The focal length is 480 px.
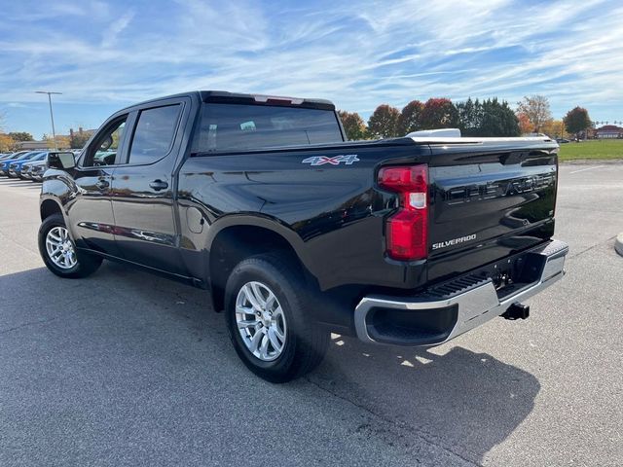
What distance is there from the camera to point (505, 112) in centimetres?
6494

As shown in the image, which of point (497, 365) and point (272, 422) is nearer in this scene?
point (272, 422)

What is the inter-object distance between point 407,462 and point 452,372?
3.48 feet

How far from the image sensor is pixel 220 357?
12.0 ft

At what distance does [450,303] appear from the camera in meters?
2.50

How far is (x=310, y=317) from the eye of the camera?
296cm

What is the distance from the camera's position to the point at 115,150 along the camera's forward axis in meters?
4.75

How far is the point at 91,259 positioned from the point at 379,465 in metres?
4.50

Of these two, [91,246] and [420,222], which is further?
[91,246]

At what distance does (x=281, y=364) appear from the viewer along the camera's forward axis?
312 centimetres

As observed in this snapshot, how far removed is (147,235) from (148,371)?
1.26 m

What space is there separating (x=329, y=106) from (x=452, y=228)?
8.75 ft

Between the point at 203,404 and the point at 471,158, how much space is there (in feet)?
7.20

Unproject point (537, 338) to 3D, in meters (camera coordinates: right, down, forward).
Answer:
(1.80, 0.83, 3.82)

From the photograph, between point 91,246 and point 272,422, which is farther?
point 91,246

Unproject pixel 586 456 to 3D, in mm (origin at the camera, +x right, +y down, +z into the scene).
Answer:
(1393, 1132, 2436)

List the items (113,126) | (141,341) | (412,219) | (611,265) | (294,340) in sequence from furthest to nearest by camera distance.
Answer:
(611,265) > (113,126) > (141,341) > (294,340) > (412,219)

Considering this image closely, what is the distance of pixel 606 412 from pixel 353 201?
193cm

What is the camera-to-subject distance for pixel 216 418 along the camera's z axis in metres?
2.85

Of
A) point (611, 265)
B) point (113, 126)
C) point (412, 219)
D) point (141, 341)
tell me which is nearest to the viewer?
point (412, 219)

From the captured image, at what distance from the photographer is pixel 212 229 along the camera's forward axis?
3463 millimetres

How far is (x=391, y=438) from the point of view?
8.59 feet

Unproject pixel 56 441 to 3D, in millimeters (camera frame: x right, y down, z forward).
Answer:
(-1410, 1151, 2662)
